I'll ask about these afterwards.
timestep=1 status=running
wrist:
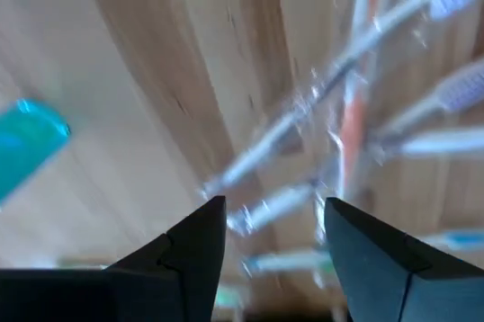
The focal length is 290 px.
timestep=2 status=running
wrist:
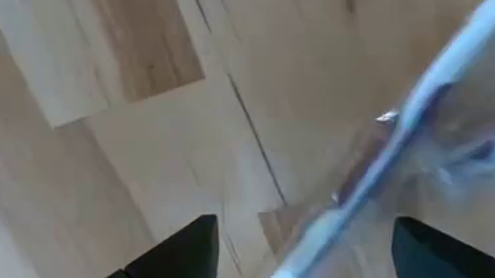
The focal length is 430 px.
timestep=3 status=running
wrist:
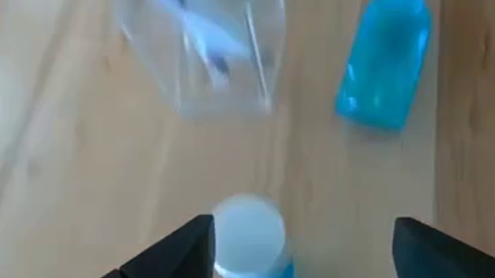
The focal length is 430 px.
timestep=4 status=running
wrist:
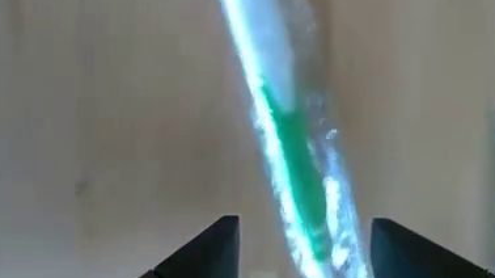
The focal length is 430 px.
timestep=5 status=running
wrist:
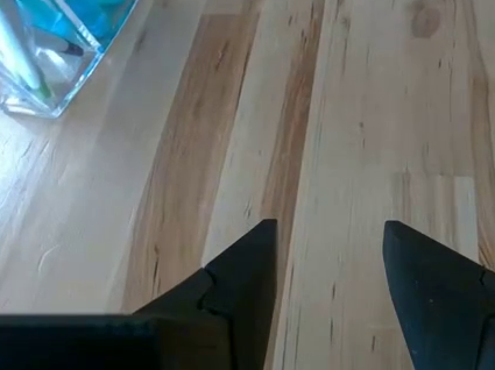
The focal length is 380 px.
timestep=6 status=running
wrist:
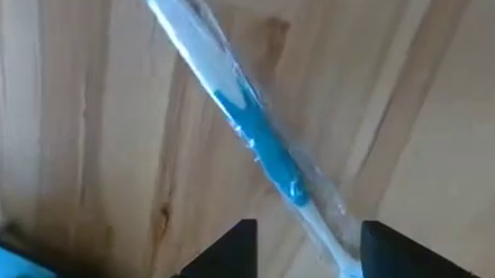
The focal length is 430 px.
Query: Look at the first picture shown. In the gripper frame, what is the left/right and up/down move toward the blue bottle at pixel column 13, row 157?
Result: 0.134 metres to the left, 0.007 metres up.
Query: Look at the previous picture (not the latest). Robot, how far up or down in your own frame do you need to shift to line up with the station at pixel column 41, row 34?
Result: 0.060 metres up.
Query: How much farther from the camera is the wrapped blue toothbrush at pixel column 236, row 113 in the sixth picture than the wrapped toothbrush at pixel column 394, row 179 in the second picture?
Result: 0.053 metres.
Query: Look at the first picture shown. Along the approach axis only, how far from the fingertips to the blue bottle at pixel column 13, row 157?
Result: Roughly 0.046 metres.
